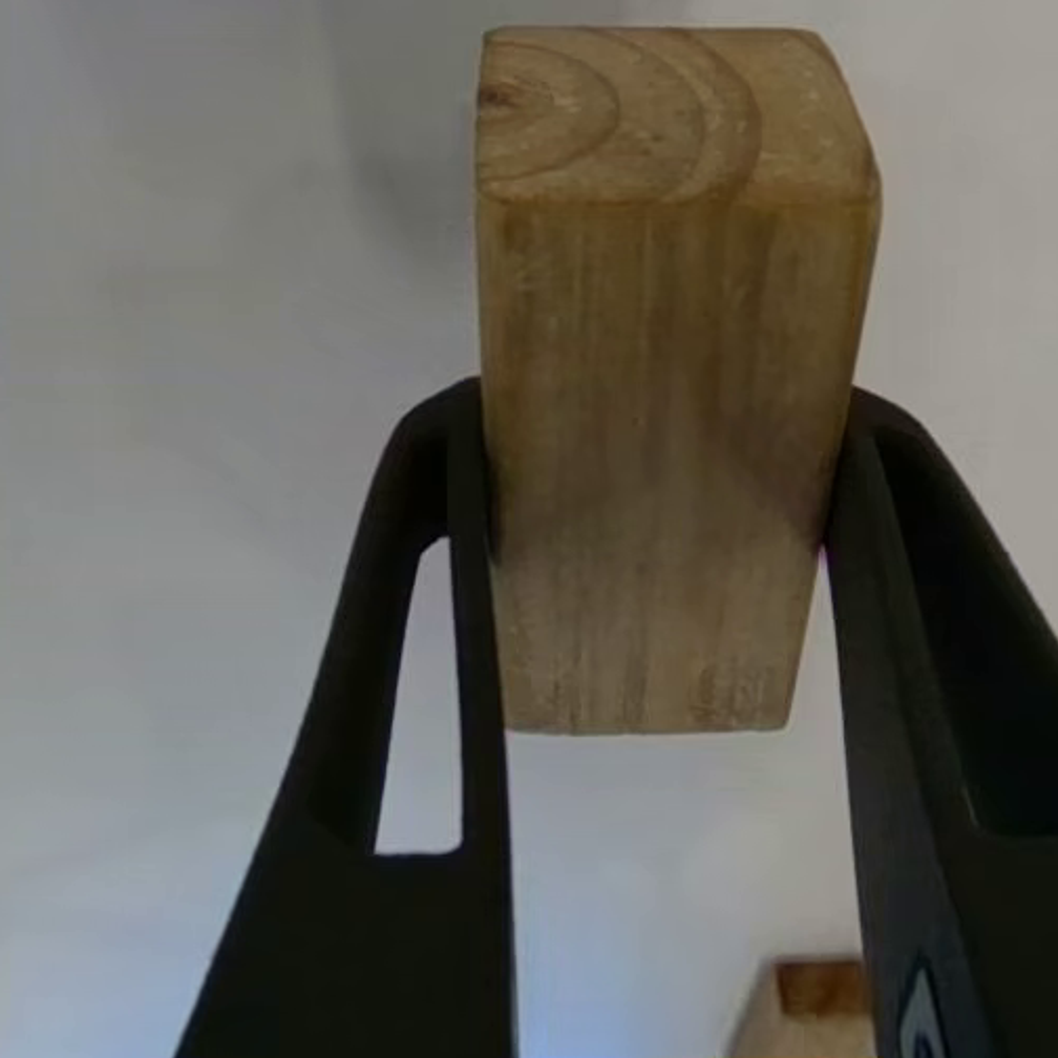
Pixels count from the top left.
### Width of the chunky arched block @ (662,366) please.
Around 28 mm across.

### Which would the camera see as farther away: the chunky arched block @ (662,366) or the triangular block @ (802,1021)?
It would be the triangular block.

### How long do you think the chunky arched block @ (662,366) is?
Approximately 62 mm.

